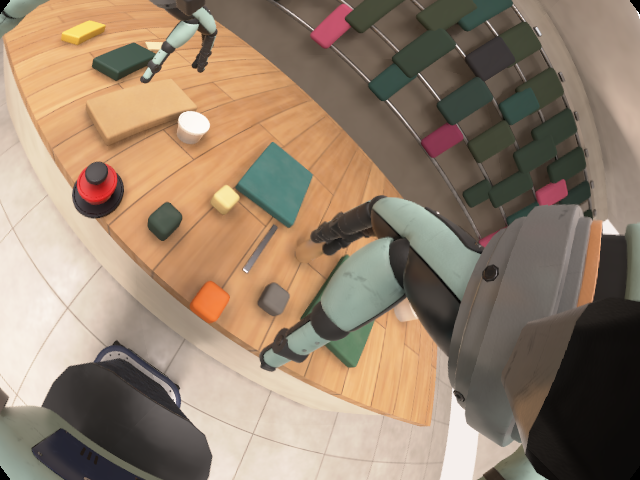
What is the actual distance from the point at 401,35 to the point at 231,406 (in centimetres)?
288.6

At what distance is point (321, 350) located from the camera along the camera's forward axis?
581mm

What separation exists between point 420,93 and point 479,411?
2253 mm

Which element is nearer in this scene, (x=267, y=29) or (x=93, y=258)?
(x=93, y=258)

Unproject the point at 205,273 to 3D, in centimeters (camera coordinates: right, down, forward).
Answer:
(-24.7, 7.2, 46.5)

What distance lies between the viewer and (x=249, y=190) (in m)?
0.611

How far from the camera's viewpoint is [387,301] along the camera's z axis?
0.253 feet

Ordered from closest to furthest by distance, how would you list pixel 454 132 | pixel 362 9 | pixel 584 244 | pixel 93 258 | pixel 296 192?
pixel 584 244 → pixel 296 192 → pixel 93 258 → pixel 362 9 → pixel 454 132

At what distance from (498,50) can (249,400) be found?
289.5cm

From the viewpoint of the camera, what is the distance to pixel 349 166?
1.175 metres

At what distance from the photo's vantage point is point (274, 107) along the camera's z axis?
3.103 ft

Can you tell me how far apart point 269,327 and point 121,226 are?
0.400m

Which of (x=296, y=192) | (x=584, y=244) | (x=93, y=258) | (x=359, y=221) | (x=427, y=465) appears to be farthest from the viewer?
(x=427, y=465)

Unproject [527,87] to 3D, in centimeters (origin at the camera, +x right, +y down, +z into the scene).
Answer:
(163.2, -120.0, 105.5)

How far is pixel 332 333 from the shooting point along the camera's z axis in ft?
0.289

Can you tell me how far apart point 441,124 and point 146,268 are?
229.2cm

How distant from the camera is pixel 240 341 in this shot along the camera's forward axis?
465 millimetres

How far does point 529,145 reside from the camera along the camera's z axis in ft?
4.394

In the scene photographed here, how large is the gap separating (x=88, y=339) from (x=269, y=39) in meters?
2.648

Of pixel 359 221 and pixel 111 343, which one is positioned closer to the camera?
pixel 359 221

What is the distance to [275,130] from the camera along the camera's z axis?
0.869 metres

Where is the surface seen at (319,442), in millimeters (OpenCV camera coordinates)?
(-3, 1392, 1204)

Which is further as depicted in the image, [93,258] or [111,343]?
[93,258]
